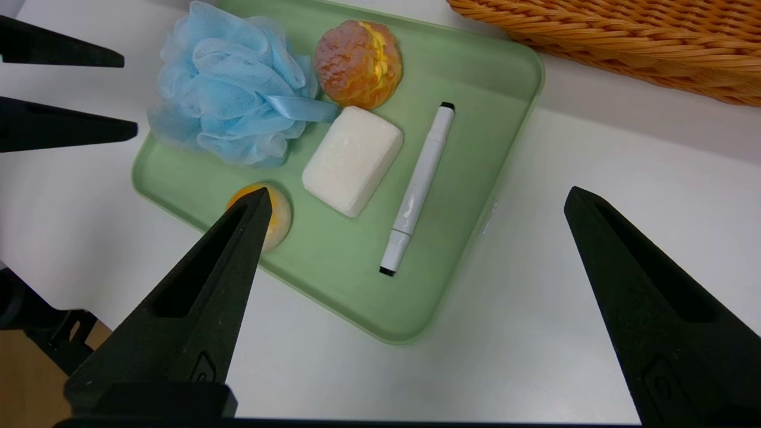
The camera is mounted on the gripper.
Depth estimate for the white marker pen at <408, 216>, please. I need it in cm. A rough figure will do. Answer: around 31 centimetres
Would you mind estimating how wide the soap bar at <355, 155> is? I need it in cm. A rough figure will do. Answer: around 6 centimetres
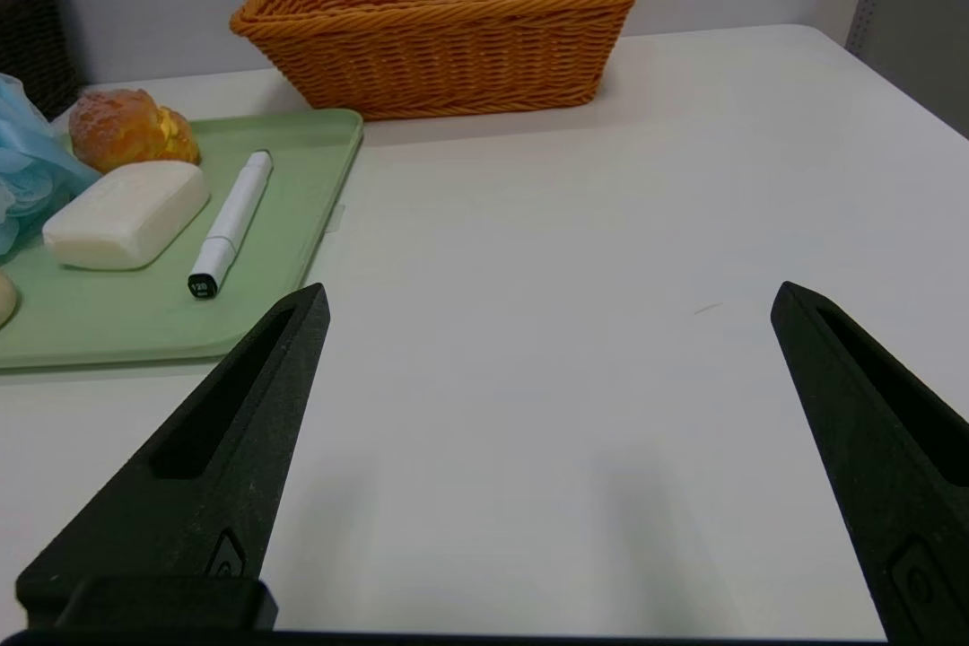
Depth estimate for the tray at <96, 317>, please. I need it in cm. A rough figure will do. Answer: around 30 centimetres
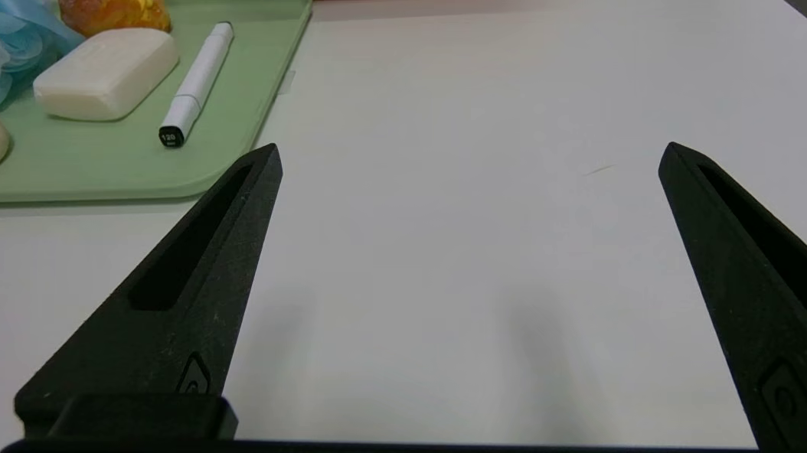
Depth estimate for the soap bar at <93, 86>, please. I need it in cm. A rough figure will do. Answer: around 31 centimetres
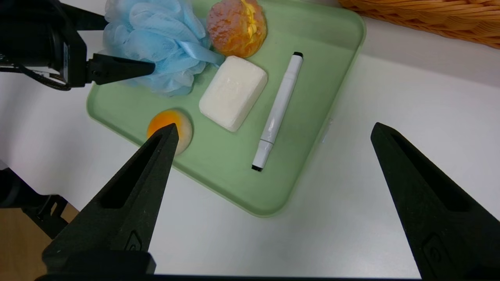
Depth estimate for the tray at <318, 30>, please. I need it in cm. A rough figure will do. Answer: around 32 centimetres
